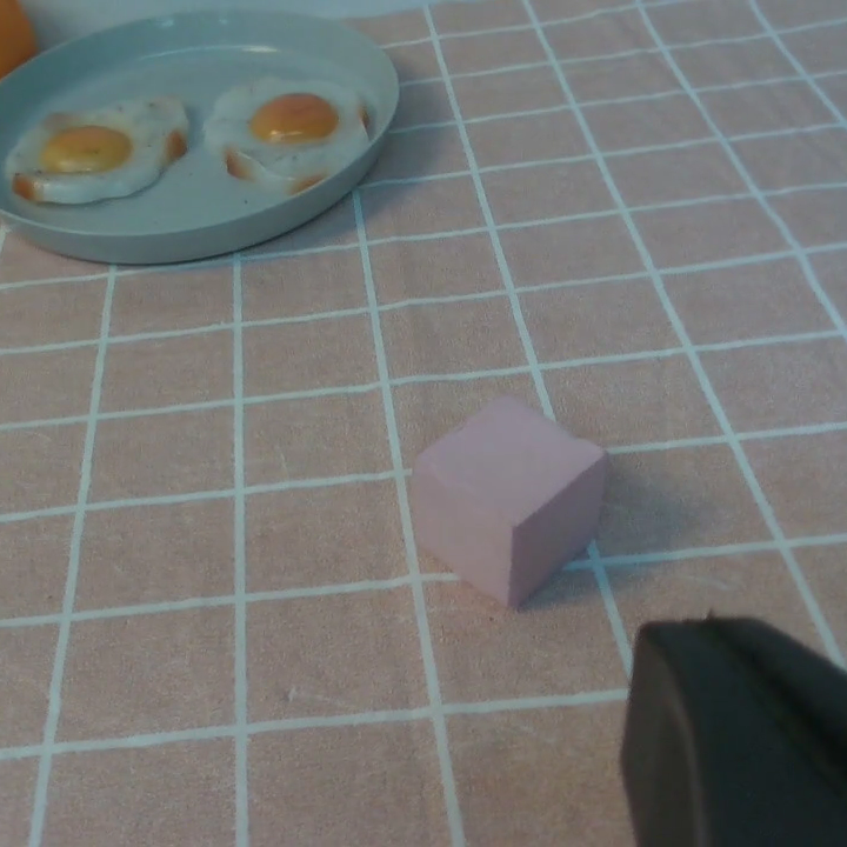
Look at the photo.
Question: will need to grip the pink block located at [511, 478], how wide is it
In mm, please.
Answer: ~51 mm

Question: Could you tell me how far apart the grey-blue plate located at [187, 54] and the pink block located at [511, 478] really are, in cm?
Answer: ~34.7 cm

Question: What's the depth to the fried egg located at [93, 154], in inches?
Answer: ~18.1 in

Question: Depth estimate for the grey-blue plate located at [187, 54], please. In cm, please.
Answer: ~52.8 cm

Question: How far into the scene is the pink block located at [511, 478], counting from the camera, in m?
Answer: ~0.264 m

